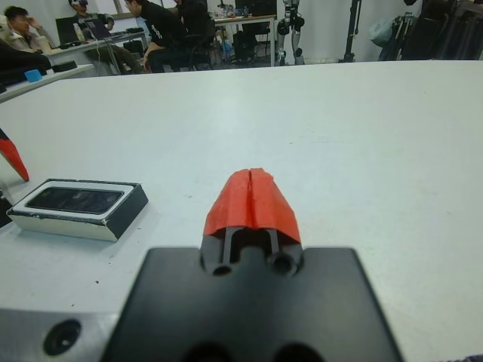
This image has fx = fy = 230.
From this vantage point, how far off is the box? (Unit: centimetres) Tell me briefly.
Somewhere near 17.9 centimetres.
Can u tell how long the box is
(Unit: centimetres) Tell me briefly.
Approximately 10.8 centimetres.
